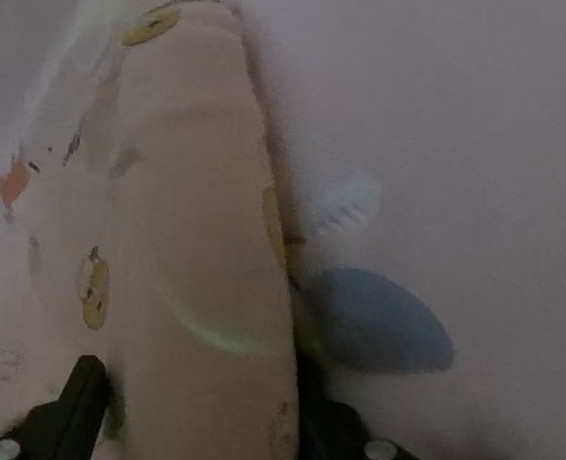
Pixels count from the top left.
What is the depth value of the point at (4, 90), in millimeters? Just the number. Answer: 391
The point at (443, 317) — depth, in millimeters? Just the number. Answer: 86
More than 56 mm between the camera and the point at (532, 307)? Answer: yes
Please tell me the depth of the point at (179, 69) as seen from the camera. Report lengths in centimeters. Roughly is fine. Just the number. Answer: 13
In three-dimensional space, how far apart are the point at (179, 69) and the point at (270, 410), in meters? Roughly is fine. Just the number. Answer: 0.10
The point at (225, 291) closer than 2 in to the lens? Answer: no
